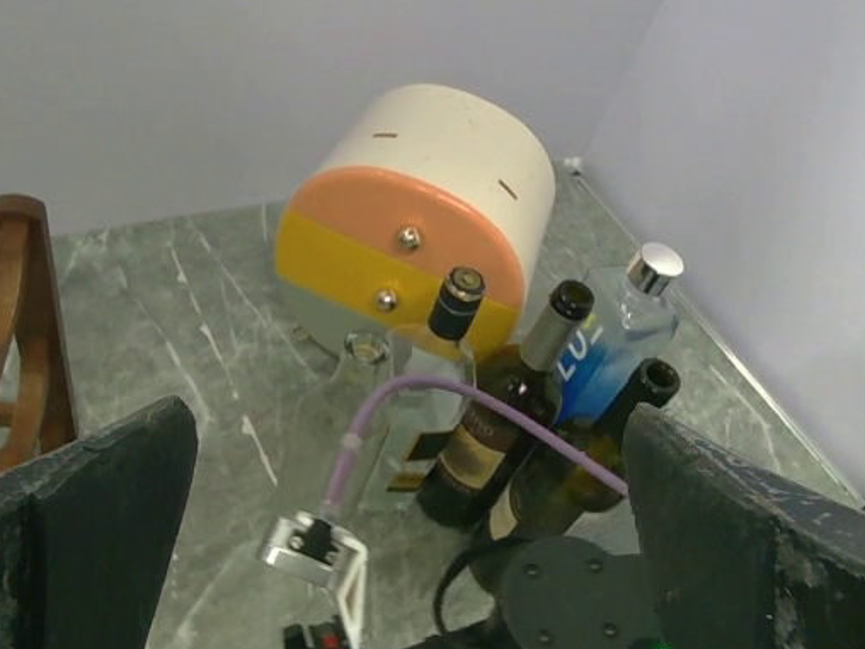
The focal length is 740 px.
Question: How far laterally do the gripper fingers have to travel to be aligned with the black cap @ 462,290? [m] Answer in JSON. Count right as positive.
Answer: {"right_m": 0.020}

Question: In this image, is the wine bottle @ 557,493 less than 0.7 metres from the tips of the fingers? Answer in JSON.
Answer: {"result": true}

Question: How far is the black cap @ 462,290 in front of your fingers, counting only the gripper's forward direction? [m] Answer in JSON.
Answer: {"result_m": 0.239}

